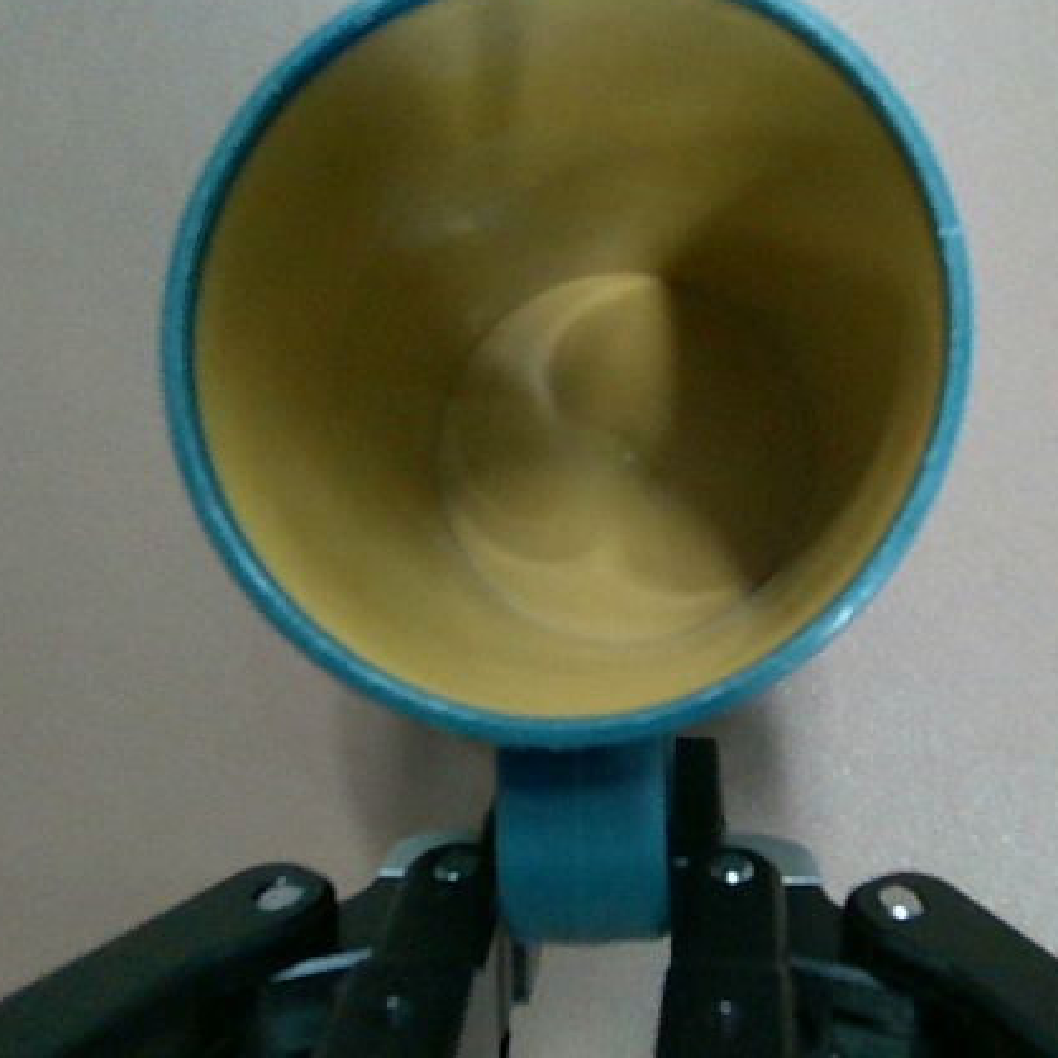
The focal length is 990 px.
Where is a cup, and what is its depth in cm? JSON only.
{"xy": [565, 348], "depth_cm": 19.3}
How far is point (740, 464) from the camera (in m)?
0.191
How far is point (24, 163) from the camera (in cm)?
19.9
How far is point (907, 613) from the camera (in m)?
0.189
